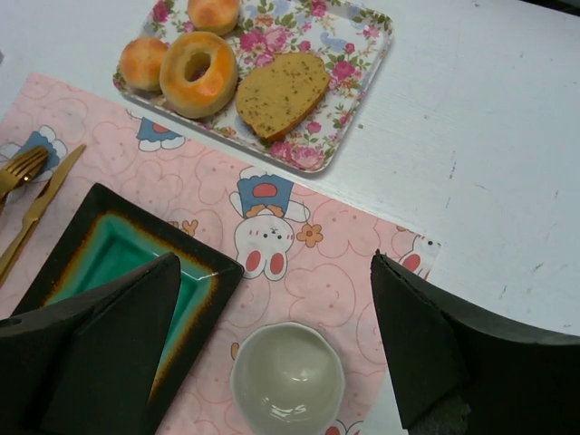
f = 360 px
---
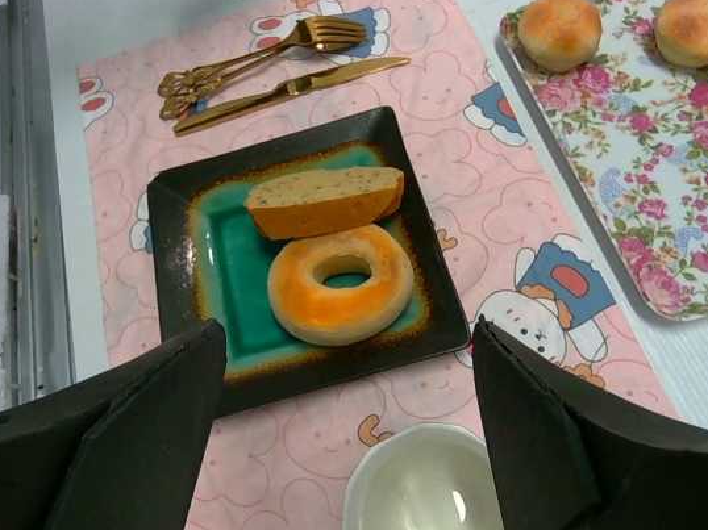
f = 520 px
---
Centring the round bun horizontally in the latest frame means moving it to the left.
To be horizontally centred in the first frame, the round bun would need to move right.
